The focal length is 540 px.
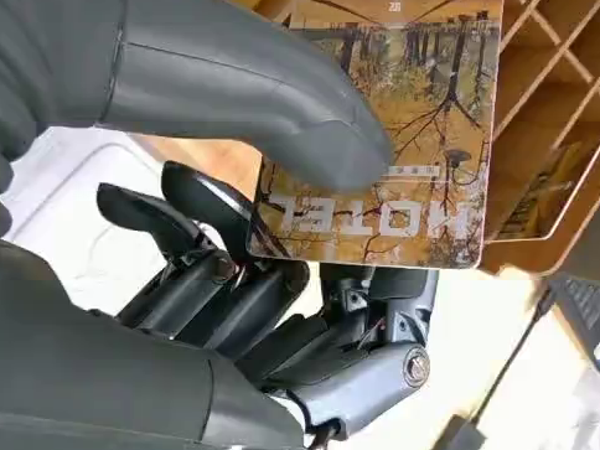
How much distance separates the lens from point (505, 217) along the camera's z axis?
237mm

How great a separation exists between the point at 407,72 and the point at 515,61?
6.17 inches

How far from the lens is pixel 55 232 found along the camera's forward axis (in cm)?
23.3

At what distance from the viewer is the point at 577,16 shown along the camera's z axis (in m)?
0.246

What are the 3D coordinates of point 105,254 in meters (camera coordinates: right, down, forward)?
(-0.083, 0.013, 0.247)

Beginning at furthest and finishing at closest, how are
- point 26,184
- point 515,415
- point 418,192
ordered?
point 515,415
point 26,184
point 418,192

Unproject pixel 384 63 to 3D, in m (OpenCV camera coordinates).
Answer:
(0.021, -0.039, 0.130)

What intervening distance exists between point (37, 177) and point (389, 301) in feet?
0.513

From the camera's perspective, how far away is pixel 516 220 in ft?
0.759

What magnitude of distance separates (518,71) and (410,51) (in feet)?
0.479

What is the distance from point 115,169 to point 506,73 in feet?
0.602

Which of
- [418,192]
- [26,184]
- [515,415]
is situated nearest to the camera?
[418,192]

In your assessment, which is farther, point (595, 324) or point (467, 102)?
point (595, 324)

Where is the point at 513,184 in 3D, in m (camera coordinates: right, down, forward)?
(0.102, -0.020, 0.245)

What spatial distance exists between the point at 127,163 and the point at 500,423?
447 mm

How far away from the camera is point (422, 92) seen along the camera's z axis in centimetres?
12.4

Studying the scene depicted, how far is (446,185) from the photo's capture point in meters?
0.116

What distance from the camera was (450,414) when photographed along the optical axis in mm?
465

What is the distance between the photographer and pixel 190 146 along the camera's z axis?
25.3 centimetres

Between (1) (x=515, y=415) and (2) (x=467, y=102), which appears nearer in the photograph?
(2) (x=467, y=102)

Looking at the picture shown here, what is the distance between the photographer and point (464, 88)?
0.120 meters
